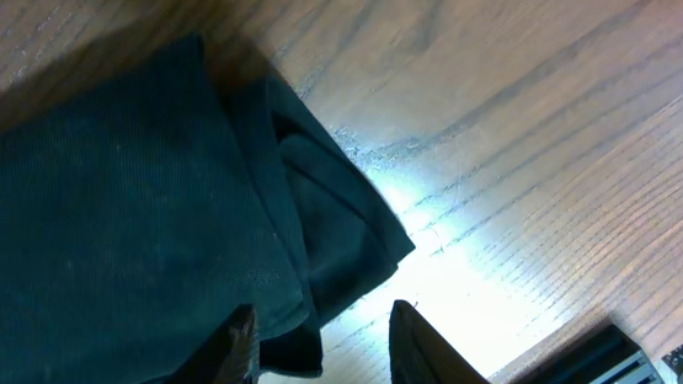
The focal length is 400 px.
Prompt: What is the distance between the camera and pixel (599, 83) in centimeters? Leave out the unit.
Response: 17.6

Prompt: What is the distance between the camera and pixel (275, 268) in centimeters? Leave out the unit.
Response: 17.6

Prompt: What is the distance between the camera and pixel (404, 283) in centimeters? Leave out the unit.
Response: 20.1

